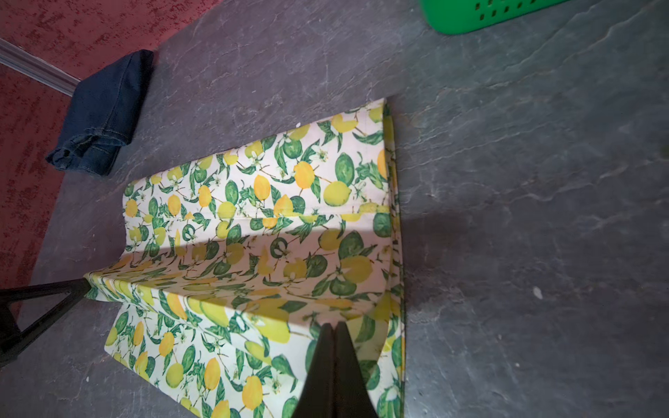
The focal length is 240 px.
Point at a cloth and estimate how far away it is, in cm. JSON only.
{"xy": [108, 98], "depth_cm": 42.8}
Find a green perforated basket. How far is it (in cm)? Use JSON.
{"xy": [454, 16], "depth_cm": 17.7}
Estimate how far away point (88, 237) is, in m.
0.417
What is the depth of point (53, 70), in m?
0.580
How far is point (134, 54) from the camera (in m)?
0.443
